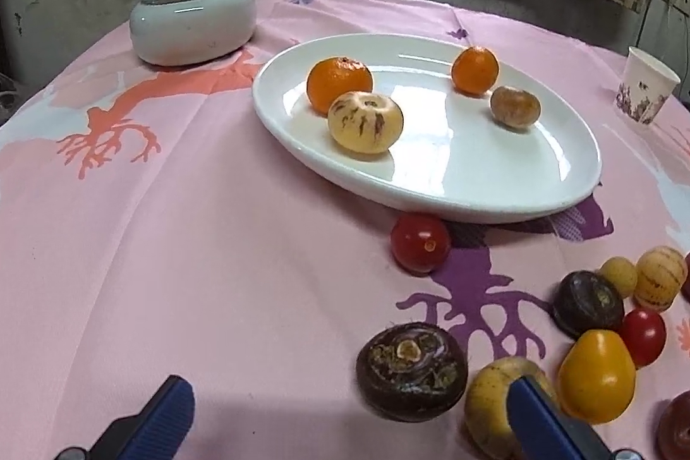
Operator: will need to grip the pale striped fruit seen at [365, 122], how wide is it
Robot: 45 millimeters
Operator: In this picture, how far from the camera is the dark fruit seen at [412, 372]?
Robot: 139 millimeters
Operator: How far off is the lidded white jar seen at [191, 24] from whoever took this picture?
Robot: 290 millimeters
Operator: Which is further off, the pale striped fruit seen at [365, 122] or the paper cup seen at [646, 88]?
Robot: the paper cup
